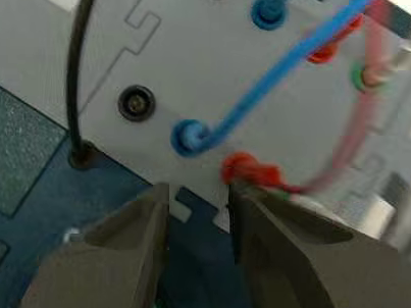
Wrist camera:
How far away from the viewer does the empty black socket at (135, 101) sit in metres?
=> Approximately 0.159 m.
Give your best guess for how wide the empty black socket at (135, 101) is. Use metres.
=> Around 0.013 m across.
